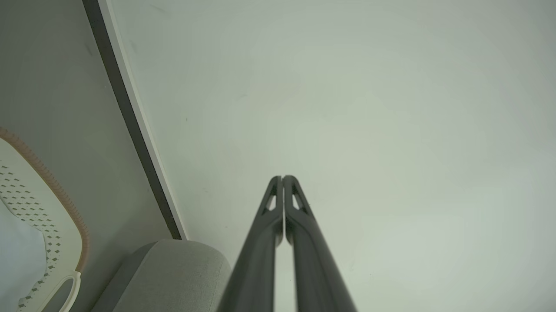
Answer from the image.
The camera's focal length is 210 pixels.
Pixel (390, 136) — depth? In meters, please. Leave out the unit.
0.662
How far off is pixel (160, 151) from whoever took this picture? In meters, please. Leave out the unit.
0.721
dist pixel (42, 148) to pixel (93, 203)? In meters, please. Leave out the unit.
0.194
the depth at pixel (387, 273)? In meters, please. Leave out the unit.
1.067
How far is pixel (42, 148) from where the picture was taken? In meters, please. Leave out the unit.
0.422
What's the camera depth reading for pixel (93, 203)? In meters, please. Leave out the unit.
0.556
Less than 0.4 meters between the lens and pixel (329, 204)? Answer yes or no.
no
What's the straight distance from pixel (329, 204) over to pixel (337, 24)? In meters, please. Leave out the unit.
0.591
